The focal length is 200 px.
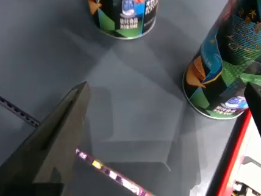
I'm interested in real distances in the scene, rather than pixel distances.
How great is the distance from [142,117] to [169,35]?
0.325ft

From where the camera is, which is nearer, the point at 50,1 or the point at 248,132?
the point at 248,132

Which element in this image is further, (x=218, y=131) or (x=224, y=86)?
(x=218, y=131)

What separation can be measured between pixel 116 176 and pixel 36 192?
96mm

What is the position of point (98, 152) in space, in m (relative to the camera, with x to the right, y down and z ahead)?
(-0.025, 0.043, 0.163)

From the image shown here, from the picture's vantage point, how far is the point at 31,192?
6.6 cm

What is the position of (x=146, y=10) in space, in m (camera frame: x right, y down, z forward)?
(0.015, -0.079, 0.180)

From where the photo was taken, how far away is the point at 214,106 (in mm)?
158

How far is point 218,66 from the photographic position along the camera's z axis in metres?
0.129

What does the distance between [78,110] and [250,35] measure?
100 millimetres

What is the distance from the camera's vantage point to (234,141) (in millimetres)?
166

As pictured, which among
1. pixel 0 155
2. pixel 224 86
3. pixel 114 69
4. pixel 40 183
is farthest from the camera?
pixel 114 69

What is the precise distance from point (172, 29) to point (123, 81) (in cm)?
8.5

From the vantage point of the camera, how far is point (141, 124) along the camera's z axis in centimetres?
17.2

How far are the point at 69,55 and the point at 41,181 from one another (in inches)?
5.79

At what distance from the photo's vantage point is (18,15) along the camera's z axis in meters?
0.219

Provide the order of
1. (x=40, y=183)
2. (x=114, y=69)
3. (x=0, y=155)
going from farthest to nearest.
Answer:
(x=114, y=69) → (x=0, y=155) → (x=40, y=183)

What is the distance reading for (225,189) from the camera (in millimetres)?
149

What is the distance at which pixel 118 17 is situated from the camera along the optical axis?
0.183 metres

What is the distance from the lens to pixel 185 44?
21.0 cm

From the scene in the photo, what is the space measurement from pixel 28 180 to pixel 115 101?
0.116 m

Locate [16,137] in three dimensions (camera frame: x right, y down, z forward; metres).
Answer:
(-0.088, 0.031, 0.167)

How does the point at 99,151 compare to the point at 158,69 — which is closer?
the point at 99,151
